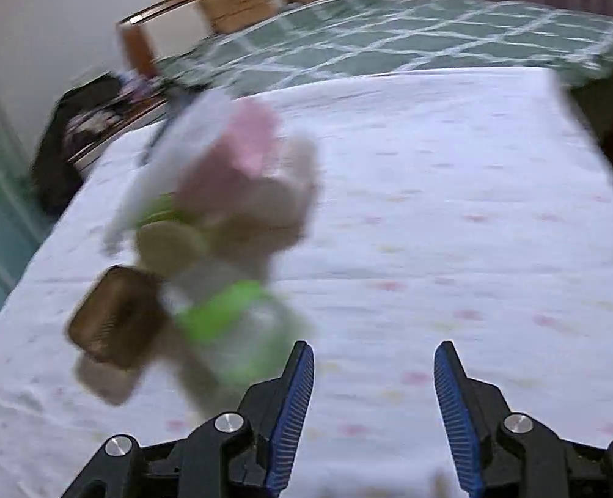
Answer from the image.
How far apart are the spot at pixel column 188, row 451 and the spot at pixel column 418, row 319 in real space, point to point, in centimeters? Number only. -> 14.8
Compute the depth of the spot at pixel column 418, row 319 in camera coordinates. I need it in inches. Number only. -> 7.4
